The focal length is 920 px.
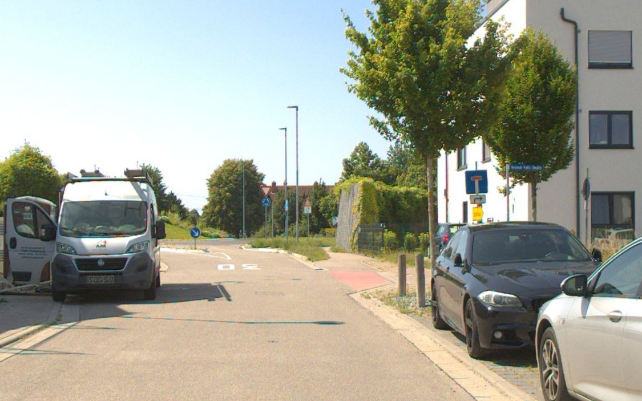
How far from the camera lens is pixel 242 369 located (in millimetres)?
9610

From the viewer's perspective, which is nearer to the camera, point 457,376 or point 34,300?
point 457,376

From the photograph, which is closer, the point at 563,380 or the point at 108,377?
the point at 563,380

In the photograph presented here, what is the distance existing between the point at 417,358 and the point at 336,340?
1.79 metres

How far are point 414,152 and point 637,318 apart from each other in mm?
12315

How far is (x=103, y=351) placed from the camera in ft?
36.3

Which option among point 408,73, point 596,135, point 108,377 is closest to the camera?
point 108,377

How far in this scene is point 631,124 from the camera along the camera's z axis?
34256mm

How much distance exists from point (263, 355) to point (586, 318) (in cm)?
480

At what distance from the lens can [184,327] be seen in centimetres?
1344

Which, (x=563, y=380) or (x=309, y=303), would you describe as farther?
(x=309, y=303)

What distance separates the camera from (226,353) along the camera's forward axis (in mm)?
10835

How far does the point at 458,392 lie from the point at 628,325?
280cm

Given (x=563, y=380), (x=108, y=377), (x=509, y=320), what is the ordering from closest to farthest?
(x=563, y=380) < (x=108, y=377) < (x=509, y=320)

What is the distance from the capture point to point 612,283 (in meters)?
6.60

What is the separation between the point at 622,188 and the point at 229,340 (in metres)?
25.4

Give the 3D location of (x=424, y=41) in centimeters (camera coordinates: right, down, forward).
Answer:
(196, -286, 1739)

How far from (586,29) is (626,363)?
30.1m

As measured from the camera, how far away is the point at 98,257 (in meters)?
18.1

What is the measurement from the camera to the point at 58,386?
863 cm

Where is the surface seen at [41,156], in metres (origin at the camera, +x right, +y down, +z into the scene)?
(-10.60, -1.59, 35.11)

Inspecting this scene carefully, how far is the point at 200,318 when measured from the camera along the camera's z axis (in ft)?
48.7

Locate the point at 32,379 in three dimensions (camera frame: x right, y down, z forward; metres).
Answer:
(-2.84, 1.67, 9.04)
